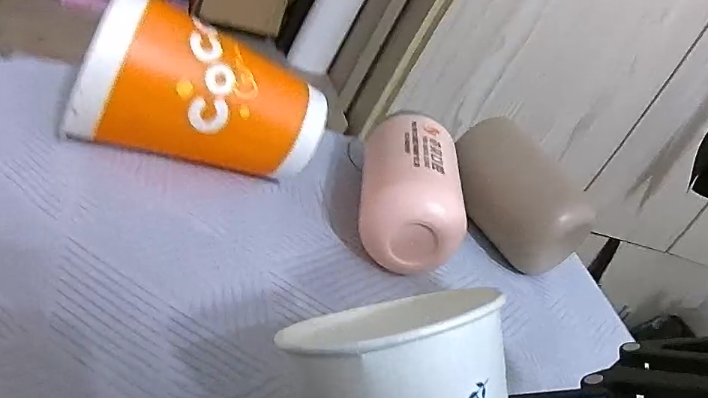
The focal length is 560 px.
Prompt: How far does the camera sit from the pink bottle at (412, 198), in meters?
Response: About 0.289 m

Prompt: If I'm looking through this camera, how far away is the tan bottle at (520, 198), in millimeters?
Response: About 374 mm

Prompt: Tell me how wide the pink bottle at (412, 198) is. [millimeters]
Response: About 55 mm

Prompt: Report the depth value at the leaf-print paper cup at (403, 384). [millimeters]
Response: About 118 mm

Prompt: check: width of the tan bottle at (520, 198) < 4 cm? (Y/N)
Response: N

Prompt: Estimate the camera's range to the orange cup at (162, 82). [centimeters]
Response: About 23.8 cm

